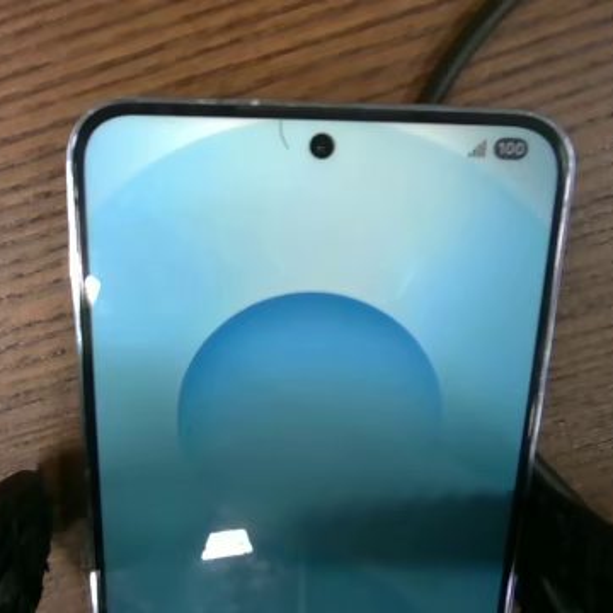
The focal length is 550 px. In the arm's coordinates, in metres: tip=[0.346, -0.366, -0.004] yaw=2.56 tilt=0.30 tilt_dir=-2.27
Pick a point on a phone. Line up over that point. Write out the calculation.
Phone: at (315, 244)
Going straight down, the gripper lands at: (279, 503)
Offset right in the image ≈ 0.004 m
Offset up in the image ≈ 0.045 m
Image right, in the arm's axes = (cos(yaw), sin(yaw)) = (cos(2.56), sin(2.56)) = (-0.836, 0.549)
Image up, in the arm's axes = (-sin(yaw), cos(yaw)) = (-0.549, -0.836)
Move = offset right · image right + offset up · image up = 0.004 · (-0.836, 0.549) + 0.045 · (-0.549, -0.836) = (-0.028, -0.035) m
Goal = tip + move = (0.346, -0.366) + (-0.028, -0.035) = (0.318, -0.401) m
Distance to move = √((-0.028)² + (-0.035)²) = 0.045 m
Already lined up (within 0.02 m)? 0.045 ≥ 0.02, so no
